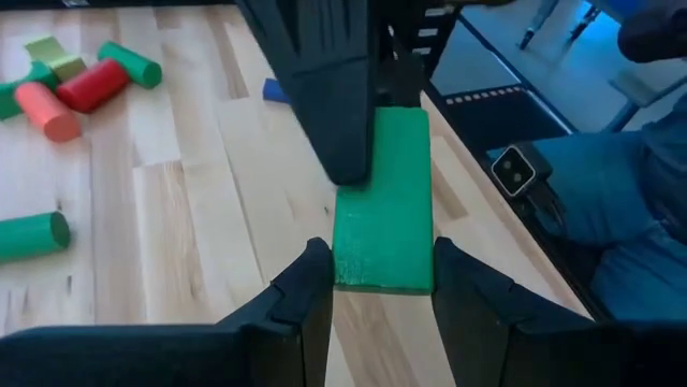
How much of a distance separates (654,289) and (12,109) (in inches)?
37.73

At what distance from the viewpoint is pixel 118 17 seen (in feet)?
1.511

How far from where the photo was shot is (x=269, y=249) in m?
0.306

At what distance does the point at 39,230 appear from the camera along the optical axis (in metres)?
0.256

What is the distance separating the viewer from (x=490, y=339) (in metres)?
0.067

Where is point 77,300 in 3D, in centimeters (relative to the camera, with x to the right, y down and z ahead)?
(-20.1, 7.7, 25.7)

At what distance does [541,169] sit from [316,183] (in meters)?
0.227

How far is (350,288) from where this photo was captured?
9.9 centimetres

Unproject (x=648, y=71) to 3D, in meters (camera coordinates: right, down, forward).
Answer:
(0.650, -0.270, 0.740)

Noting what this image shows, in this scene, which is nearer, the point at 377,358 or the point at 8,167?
the point at 377,358

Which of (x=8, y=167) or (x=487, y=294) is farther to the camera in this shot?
(x=8, y=167)

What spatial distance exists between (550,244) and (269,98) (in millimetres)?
348

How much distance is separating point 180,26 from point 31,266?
35.4cm

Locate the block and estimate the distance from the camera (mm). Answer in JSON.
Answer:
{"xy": [382, 199], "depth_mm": 105}

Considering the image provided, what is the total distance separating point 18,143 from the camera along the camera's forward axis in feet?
1.068

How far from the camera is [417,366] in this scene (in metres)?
0.270

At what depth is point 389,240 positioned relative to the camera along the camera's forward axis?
100 mm
